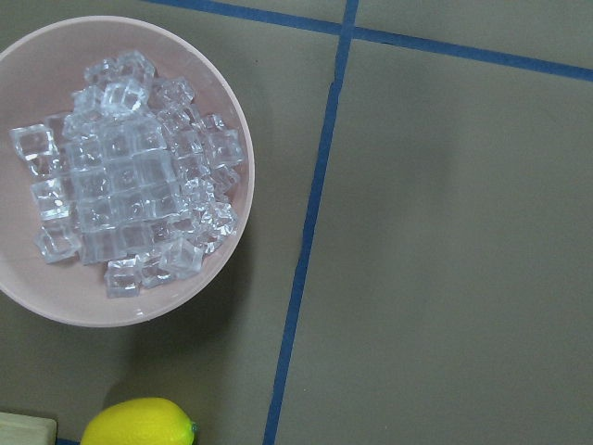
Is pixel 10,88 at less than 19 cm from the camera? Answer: no
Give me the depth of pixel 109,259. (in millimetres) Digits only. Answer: 321
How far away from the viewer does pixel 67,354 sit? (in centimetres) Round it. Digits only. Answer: 38
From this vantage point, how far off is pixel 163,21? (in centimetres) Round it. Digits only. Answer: 37
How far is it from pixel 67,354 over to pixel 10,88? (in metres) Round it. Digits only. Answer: 0.23
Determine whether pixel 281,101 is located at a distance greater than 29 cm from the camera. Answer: yes
